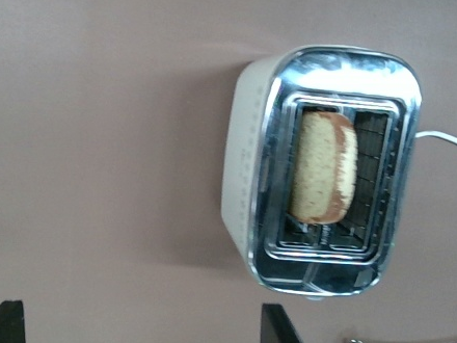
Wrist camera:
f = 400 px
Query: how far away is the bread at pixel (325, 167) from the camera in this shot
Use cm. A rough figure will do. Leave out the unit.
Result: 36
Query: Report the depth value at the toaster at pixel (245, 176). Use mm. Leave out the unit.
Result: 416
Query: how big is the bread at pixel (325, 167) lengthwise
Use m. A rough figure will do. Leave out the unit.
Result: 0.10
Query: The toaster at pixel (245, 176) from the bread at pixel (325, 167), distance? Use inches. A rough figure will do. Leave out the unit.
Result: 3
